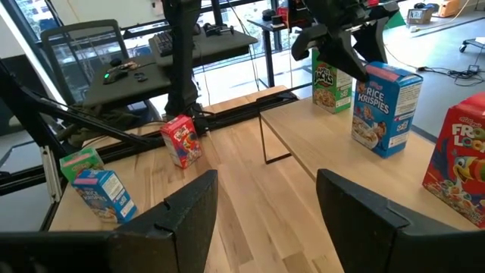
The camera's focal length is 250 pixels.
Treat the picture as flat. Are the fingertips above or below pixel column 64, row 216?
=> Above.
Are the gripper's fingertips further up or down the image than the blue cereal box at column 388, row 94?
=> Down.
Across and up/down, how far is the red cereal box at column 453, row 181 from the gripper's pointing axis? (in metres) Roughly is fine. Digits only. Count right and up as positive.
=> (0.22, -0.09)
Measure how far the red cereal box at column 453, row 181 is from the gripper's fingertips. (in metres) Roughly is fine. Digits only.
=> 0.28
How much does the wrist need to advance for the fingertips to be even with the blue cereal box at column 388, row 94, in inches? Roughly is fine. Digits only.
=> 9
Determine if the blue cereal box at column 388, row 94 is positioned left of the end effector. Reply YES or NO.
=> NO.
